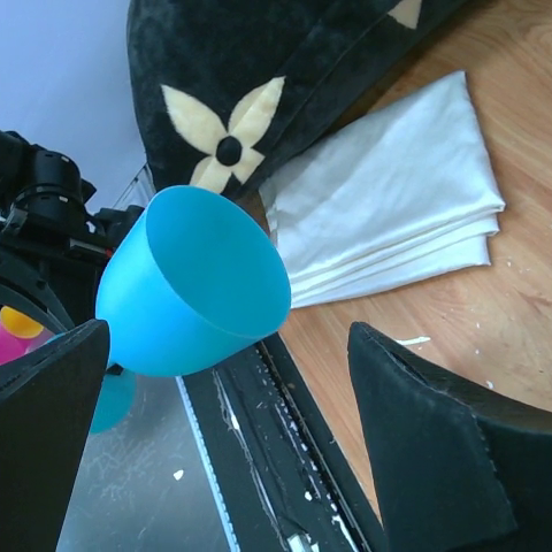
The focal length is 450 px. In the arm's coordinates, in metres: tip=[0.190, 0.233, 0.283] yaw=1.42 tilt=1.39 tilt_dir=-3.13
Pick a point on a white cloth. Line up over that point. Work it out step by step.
White cloth: pixel (391, 204)
Going straight down, the gripper lands at: (480, 422)
Error right in the picture ≈ -0.032 m
Error up in the picture ≈ 0.203 m
Picture right, in the arm's axes = (cos(yaw), sin(yaw)) = (cos(1.42), sin(1.42)) = (0.150, 0.989)
Picture up, in the arm's axes = (-sin(yaw), cos(yaw)) = (-0.989, 0.150)
Move = error right · picture right + error up · picture up = -0.032 · (0.150, 0.989) + 0.203 · (-0.989, 0.150) = (-0.206, -0.001) m
Target = tip + move = (0.190, 0.233) + (-0.206, -0.001) = (-0.016, 0.232) m
Distance to move = √((-0.206)² + (-0.001)²) = 0.206 m
Lined up already (within 0.02 m)? 0.206 ≥ 0.02, so no
